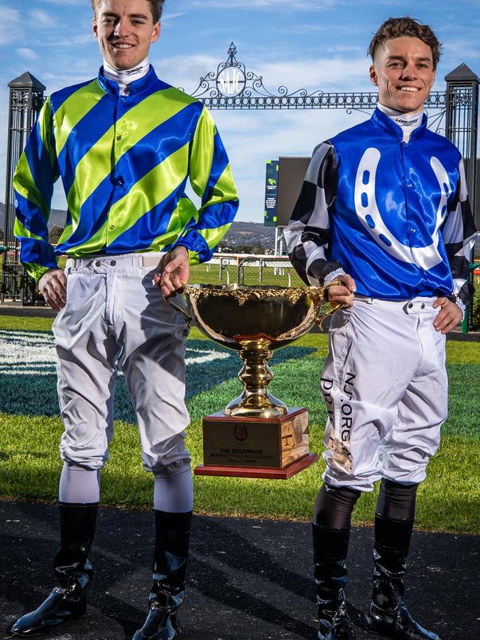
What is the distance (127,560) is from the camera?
3.80 m

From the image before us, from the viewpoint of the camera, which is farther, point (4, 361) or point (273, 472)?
point (4, 361)

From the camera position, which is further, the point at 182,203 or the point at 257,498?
the point at 257,498

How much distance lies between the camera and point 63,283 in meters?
3.06

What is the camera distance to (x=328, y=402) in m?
2.96

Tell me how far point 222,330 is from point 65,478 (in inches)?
31.0

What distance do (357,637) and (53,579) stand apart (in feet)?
4.11

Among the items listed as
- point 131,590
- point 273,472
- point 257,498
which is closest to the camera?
point 273,472

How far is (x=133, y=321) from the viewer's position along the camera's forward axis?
292 cm

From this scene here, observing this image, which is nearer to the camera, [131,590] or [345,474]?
[345,474]

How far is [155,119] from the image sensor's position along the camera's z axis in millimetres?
3012

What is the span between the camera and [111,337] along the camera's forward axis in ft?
9.83

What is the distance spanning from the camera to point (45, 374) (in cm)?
924

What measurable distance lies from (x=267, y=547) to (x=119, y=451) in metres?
2.04

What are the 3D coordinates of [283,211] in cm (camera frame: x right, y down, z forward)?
(95, -235, 1908)

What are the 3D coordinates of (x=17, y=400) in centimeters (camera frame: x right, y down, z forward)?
(-193, 70, 766)

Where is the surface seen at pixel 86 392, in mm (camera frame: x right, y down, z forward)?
(-520, 244, 2996)

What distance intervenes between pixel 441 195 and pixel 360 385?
0.71 metres

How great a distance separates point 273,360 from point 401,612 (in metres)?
7.84

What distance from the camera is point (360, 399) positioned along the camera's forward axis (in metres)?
2.87

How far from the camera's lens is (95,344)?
297 centimetres

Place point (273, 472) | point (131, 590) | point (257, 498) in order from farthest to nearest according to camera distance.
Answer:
point (257, 498), point (131, 590), point (273, 472)

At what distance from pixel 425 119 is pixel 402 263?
0.53 m
